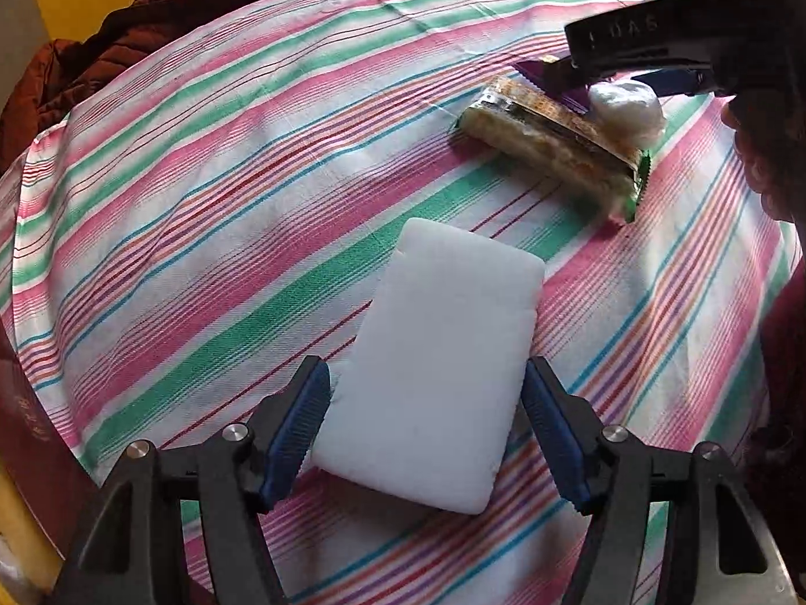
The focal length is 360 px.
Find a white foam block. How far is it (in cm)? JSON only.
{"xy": [417, 422], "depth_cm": 10.0}
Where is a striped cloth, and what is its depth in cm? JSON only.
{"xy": [201, 230], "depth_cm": 14.3}
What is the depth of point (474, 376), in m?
0.108
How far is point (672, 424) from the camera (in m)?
0.118
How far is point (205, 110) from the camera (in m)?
0.177
